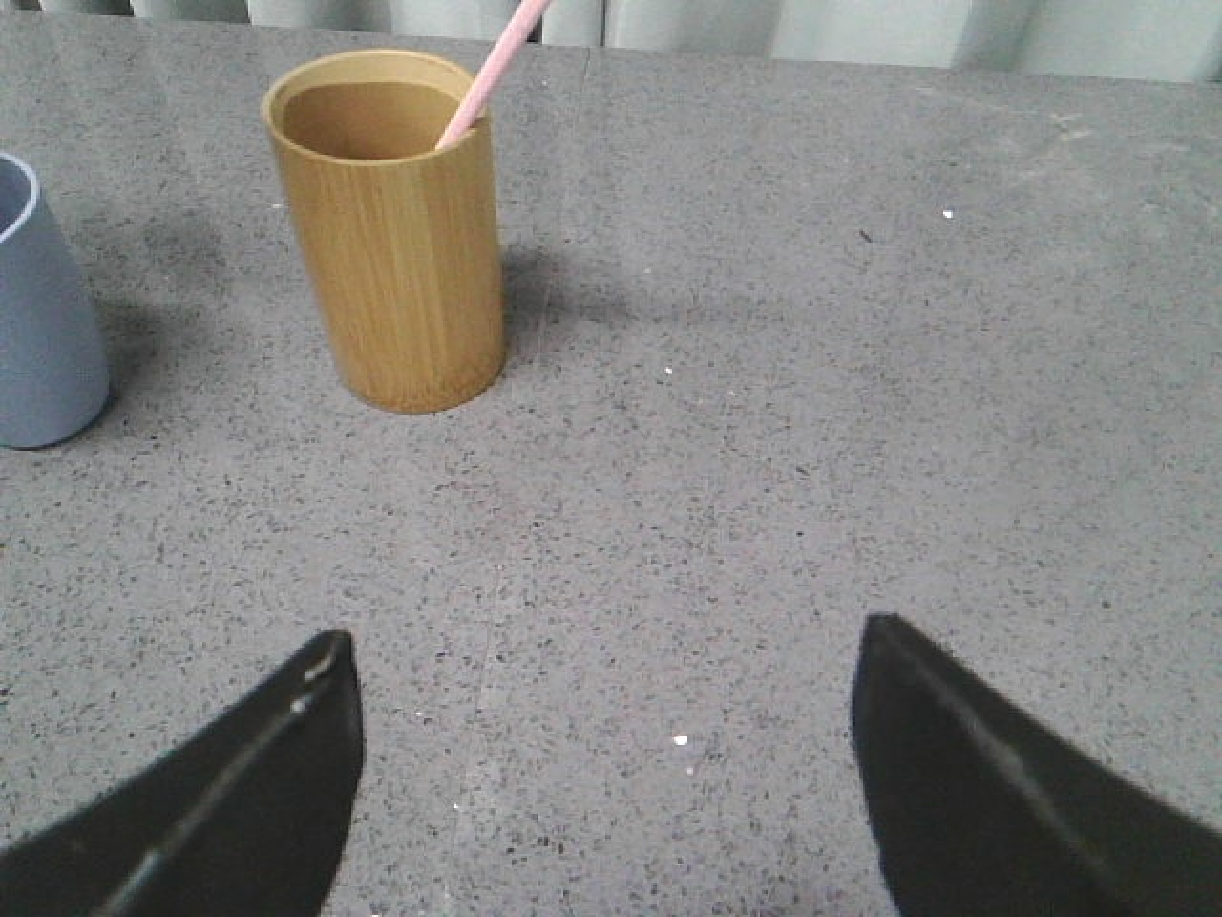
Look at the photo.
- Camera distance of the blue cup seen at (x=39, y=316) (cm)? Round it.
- That's 36 cm.
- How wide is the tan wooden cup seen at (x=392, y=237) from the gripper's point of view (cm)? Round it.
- Close to 8 cm.
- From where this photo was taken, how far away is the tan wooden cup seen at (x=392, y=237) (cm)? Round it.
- Roughly 34 cm from the viewpoint.
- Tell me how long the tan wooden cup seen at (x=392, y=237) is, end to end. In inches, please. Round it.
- Probably 6 in.
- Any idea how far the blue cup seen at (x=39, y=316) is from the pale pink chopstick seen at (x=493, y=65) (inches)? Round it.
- Close to 8 in.
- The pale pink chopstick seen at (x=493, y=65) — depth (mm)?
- 313 mm.
